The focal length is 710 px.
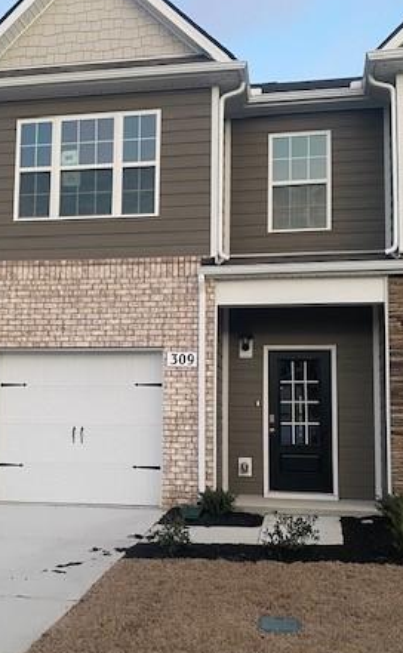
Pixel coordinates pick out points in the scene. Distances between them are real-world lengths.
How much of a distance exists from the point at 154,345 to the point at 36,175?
123 inches

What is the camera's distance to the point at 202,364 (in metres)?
9.69

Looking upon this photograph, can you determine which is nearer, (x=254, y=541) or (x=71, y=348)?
(x=254, y=541)

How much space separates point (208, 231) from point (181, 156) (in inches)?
45.6

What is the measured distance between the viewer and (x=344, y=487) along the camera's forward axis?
1039 cm

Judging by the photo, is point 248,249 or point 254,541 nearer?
point 254,541

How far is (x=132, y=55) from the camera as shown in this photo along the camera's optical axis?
1063 centimetres

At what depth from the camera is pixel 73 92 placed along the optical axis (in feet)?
34.3

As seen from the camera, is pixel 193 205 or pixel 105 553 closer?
pixel 105 553

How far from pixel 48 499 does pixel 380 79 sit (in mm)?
7507

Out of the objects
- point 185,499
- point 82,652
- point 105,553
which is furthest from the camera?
point 185,499

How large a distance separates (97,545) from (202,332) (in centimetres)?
337

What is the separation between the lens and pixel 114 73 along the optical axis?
10.1 m

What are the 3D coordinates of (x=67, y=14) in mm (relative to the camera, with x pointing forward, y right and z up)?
(11007, -2044, 4752)

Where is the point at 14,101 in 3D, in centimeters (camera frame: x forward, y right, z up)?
(1067, -279, 334)

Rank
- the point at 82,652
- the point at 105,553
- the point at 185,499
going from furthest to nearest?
the point at 185,499
the point at 105,553
the point at 82,652

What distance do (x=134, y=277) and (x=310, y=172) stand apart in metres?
3.22

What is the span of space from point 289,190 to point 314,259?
1.44m

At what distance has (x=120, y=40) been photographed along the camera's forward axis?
10.7 m

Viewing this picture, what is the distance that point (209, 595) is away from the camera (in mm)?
5698

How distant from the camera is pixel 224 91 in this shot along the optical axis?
406 inches

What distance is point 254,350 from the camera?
1091 cm

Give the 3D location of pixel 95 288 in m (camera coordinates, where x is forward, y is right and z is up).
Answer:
(10.12, -1.51, 0.54)
